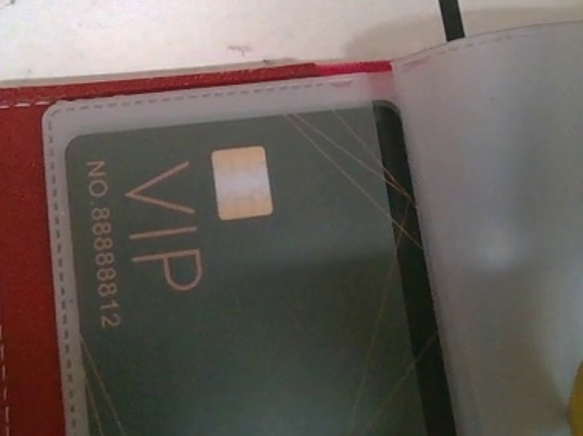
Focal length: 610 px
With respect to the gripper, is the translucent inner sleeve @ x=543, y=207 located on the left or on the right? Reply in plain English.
Pretty sure it's right.
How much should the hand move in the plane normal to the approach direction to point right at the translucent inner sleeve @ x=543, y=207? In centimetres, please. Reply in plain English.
To center the translucent inner sleeve @ x=543, y=207 on the tool axis, the gripper moves 4.4 cm to the right and 2.3 cm up.
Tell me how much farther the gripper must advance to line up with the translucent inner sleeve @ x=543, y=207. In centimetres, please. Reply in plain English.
Something like 1.5 cm.
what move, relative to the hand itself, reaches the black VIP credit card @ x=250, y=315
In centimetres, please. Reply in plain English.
Go 0.3 cm to the left, 1.2 cm up and 0.3 cm forward.
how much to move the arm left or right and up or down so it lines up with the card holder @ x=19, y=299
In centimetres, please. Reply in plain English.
Slide 3.7 cm to the left and 1.4 cm up.
